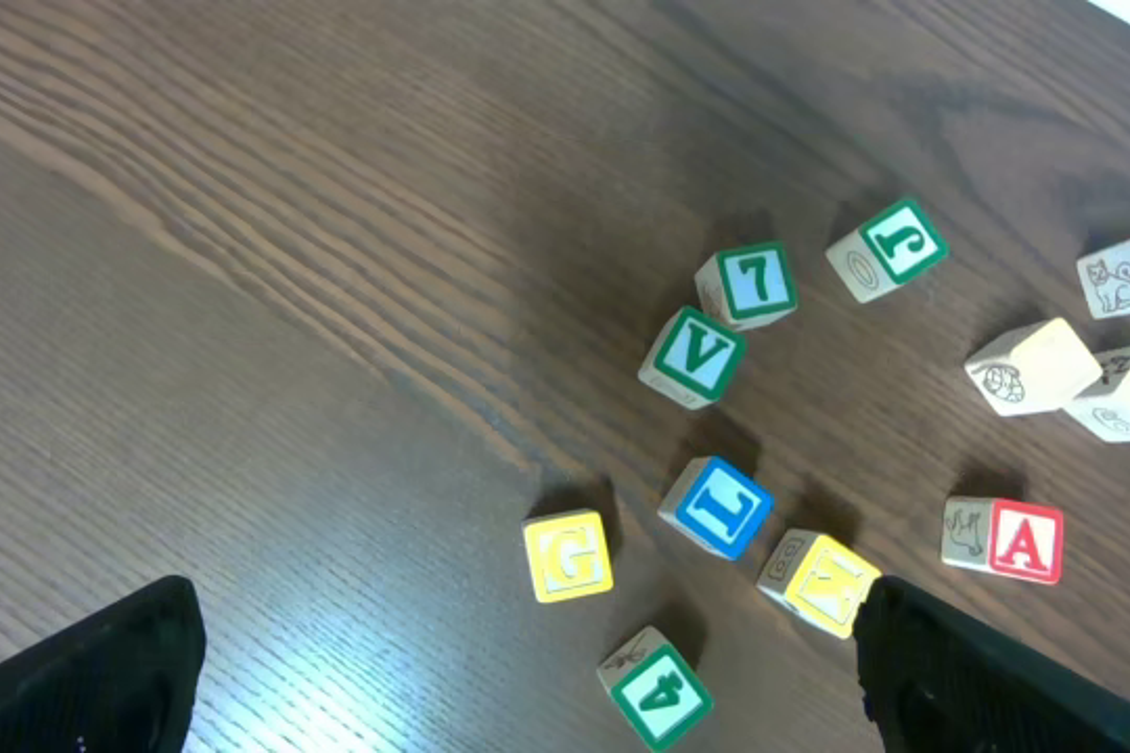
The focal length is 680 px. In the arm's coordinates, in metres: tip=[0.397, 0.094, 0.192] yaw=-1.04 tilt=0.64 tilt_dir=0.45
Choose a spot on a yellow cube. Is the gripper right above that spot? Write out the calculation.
Yellow cube: at (563, 536)
Where the gripper would land: (492, 538)
Gap right in the image ~ 0.027 m
Gap up in the image ~ 0.003 m
Image right, in the arm's axes = (cos(yaw), sin(yaw)) = (cos(-1.04), sin(-1.04)) = (0.506, -0.862)
Image up, in the arm's axes = (-sin(yaw), cos(yaw)) = (0.862, 0.506)
Move = gap right * image right + gap up * image up = 0.027 * (0.506, -0.862) + 0.003 * (0.862, 0.506) = (0.016, -0.022) m
Goal = tip + move = (0.397, 0.094) + (0.016, -0.022) = (0.413, 0.072) m
Length of the move = sqrt(0.016**2 + (-0.022)**2) = 0.027 m
Lined up (within 0.02 m)? 0.027 >= 0.02, so no
